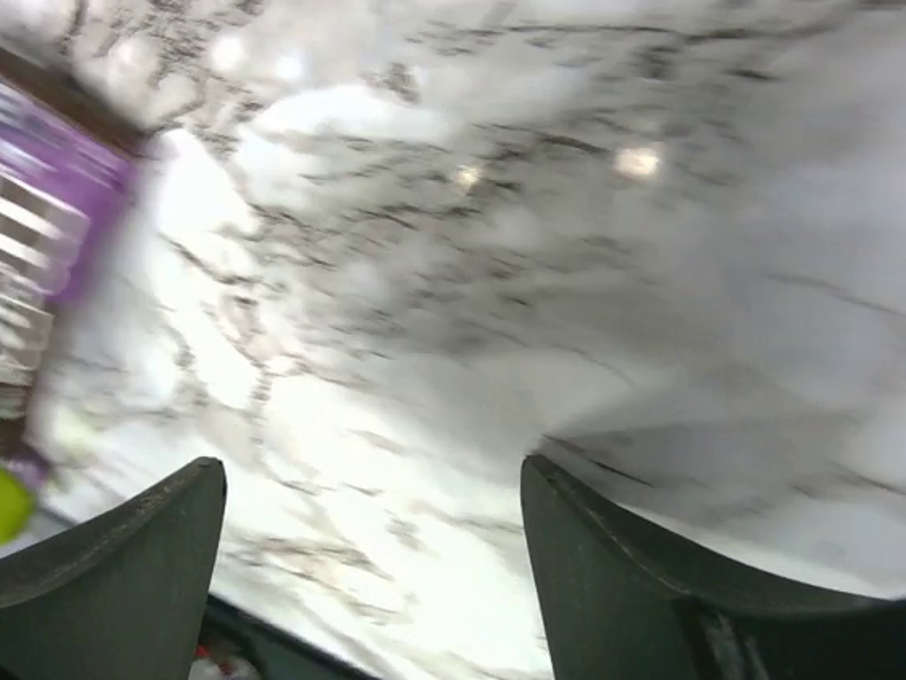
Query: In the direction the gripper is pointing, how far off is the packet seen at 18,169?
Result: That'd be 6.0 centimeters.
Query: Sideways adjustment for the packet seen at 18,169?
Result: 8.7 centimeters left to line up with the packet seen at 18,169.
